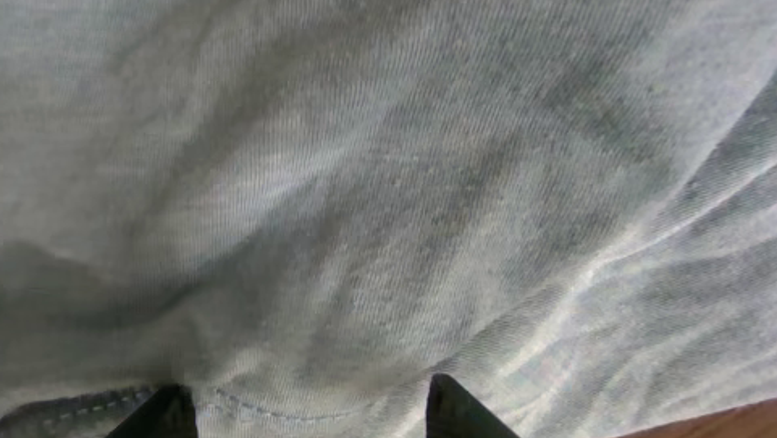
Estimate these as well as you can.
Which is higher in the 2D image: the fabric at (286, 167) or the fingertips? the fabric at (286, 167)
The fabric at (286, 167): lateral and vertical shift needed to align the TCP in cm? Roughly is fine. left by 0 centimeters, up by 4 centimeters
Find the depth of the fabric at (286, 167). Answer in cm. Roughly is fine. approx. 8 centimeters
